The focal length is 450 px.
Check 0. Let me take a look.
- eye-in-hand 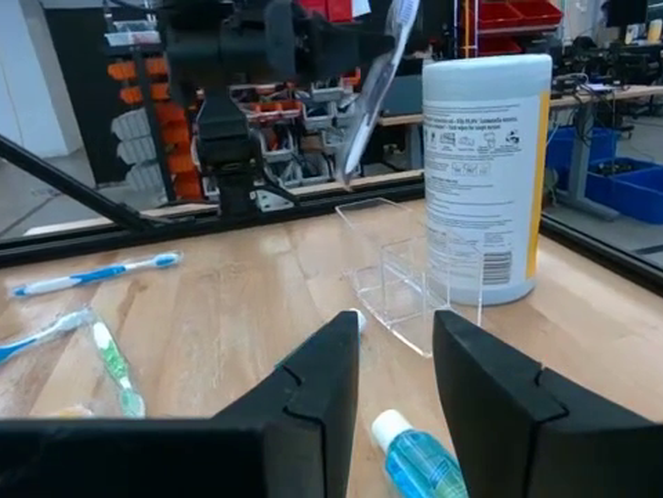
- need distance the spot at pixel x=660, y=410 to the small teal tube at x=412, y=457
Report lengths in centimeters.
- Approx. 17.1 cm.
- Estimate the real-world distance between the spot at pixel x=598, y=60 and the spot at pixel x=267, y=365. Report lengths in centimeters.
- Approx. 336.5 cm.
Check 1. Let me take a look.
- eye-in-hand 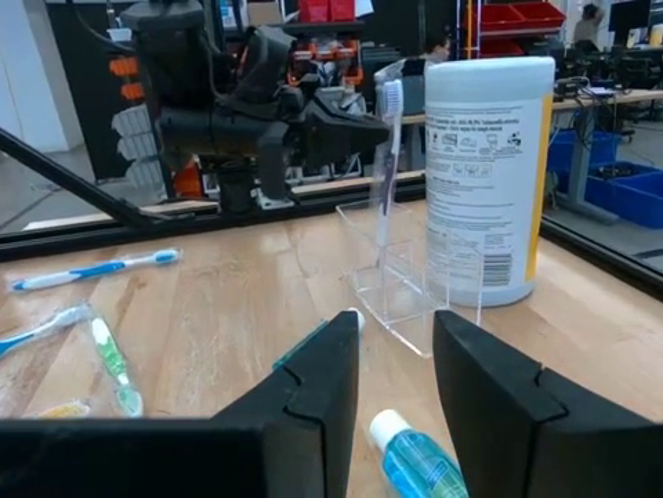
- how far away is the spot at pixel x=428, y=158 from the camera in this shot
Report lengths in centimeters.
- Approx. 39.8 cm.
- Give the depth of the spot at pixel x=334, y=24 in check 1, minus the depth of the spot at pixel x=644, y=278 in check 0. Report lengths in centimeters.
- 170.4 cm.
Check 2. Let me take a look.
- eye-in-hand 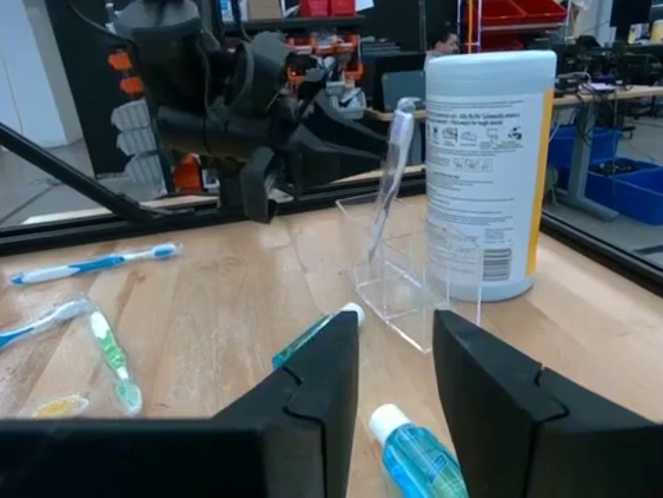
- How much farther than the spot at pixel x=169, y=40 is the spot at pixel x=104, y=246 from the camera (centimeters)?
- Approx. 28.4 cm.
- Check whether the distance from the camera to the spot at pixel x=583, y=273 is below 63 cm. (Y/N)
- Y.
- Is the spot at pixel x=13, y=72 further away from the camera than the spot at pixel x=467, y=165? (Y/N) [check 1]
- Y.
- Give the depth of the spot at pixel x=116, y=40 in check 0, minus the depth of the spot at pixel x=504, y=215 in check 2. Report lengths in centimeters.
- 204.2 cm.
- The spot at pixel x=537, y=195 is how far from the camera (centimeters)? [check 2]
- Approx. 37.8 cm.
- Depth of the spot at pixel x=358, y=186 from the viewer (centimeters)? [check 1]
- Approx. 74.9 cm.
